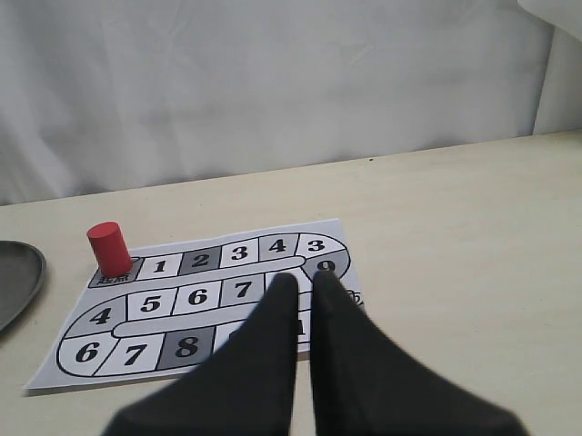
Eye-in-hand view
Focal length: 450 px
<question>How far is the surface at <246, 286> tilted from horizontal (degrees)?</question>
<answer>Approx. 0°</answer>
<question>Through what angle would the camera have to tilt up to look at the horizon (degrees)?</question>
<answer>Approx. 29°</answer>
